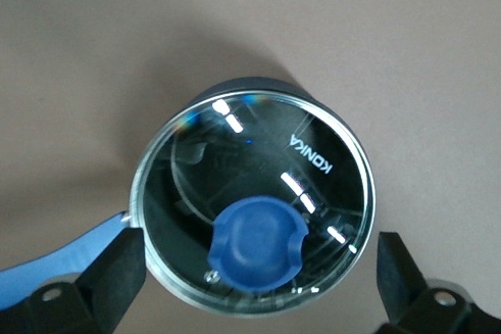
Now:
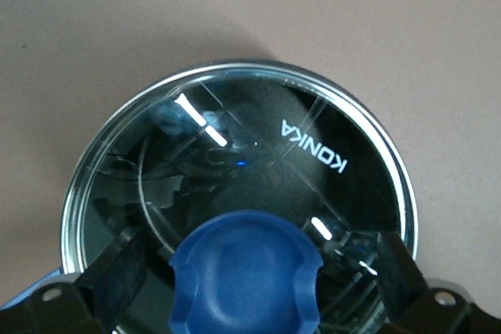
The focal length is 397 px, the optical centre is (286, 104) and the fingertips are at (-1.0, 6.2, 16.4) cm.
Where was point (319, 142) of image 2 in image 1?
[315, 151]
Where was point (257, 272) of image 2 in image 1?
[266, 233]
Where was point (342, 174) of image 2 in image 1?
[327, 174]
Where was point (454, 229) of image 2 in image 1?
[406, 213]
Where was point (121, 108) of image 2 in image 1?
[179, 116]
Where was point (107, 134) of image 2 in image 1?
[168, 131]
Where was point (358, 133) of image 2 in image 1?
[344, 148]
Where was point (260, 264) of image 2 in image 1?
[268, 228]
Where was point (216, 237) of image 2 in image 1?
[243, 210]
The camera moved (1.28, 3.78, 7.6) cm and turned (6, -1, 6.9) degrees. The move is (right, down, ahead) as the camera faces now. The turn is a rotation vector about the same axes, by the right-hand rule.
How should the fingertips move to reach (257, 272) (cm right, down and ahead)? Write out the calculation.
Same point in image 1: (266, 233)
Lens distortion: small
Without the rotation = (266, 233) rotated by (-6, 1, -6.9) degrees = (291, 282)
Shift in x = 291 - 257 = 34 px
Pixels from centre = 291 - 286 = 5 px
Depth = (focal length × move right - pixels from centre × move ahead) / shift = (397 × 1.28 - 5 × 7.6) / 34 = (508.16 - 38) / 34 = 470.16 / 34 = 13.8 cm
Right of the camera = (x - centre x) × depth / focal length = (257 - 286) × 13.8 / 397 = -1.0 cm
Down from the camera = (y - centre y) × depth / focal length = (272 - 104) × 13.8 / 397 = 5.8 cm
From the fingertips = (right, down, depth) - fingertips = (-1.0, 5.8, 13.8) - (-1.0, 6.2, 16.4) = (0.0, -0.4, -2.6) cm
If I closed now, would that point be between the fingertips? maybe
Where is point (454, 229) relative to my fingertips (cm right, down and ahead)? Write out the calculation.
Same point in image 1: (406, 213)
Lens distortion: small
Without the rotation = (406, 213) rotated by (-6, 1, -6.9) degrees = (433, 243)
Shift in x = 433 - 454 = -21 px
Pixels from centre = 433 - 286 = 147 px
Depth = (focal length × move right - pixels from centre × move ahead) / shift = (397 × 1.28 - 147 × 7.6) / (-21) = (508.16 - 1117.2) / (-21) = -609.04 / (-21) = 29.0 cm
Right of the camera = (x - centre x) × depth / focal length = (454 - 286) × 29.0 / 397 = 12.3 cm
Down from the camera = (y - centre y) × depth / focal length = (229 - 104) × 29.0 / 397 = 9.1 cm
From the fingertips = (right, down, depth) - fingertips = (12.3, 9.1, 29.0) - (-1.0, 6.2, 16.4) = (13.3, 2.9, 12.6) cm
If I closed now, would that point be between the fingertips? no
